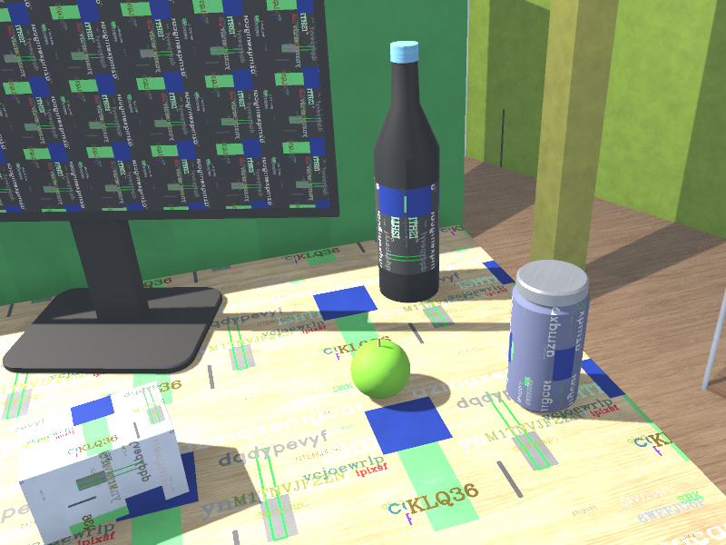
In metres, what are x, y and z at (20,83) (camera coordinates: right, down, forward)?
(-0.338, -0.187, 0.675)

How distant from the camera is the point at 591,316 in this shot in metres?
2.461

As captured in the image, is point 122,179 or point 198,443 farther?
point 122,179

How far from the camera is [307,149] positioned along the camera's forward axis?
68.7cm

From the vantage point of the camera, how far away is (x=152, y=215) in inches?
29.06

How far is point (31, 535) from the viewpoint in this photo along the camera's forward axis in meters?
0.563

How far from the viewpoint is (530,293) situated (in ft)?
1.973

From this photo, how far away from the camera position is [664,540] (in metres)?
0.527

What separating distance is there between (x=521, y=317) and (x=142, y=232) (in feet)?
1.742

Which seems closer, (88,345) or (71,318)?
(88,345)

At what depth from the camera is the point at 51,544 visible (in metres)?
0.554

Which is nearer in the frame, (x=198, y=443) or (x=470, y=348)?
(x=198, y=443)

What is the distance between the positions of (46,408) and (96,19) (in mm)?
388

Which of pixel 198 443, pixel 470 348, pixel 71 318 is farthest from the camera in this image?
pixel 71 318

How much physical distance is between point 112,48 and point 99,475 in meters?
0.390

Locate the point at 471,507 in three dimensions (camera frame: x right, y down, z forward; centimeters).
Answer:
(8.9, 19.3, 56.5)

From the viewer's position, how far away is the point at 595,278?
8.824ft

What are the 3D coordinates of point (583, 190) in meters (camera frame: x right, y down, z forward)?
(0.739, -0.275, 2.292)

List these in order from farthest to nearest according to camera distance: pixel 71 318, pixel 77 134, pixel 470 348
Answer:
pixel 71 318
pixel 470 348
pixel 77 134

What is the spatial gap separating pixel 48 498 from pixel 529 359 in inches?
16.56

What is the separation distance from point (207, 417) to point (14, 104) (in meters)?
0.368

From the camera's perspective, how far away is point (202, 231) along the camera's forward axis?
930mm

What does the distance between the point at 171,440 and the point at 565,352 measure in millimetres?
350
